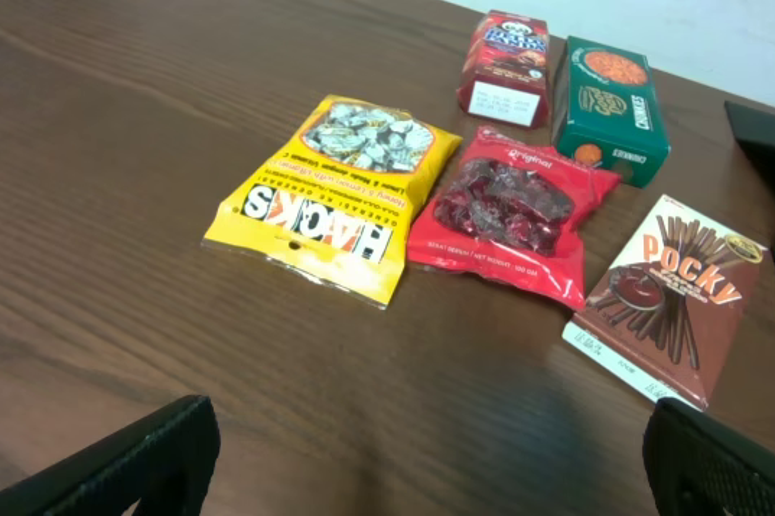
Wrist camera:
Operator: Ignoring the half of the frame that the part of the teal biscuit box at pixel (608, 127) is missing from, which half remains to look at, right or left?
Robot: Right.
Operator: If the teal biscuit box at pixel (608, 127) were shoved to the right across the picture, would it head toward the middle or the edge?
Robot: The edge.
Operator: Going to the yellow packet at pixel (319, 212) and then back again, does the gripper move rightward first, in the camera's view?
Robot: No.
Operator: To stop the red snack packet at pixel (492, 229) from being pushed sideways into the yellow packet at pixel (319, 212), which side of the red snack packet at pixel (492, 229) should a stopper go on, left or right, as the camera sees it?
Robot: Left.
